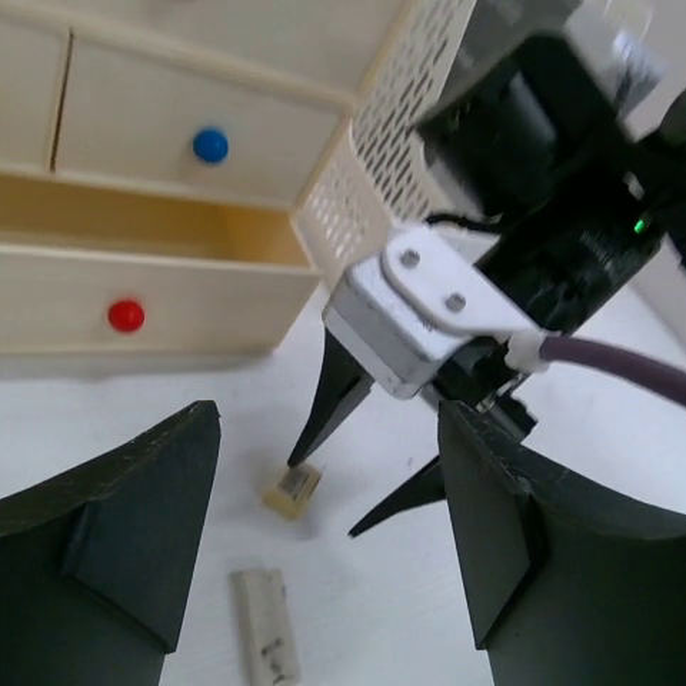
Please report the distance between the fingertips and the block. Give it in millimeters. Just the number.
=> 182
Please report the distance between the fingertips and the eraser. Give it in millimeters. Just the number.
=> 168
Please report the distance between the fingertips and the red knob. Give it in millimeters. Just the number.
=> 191
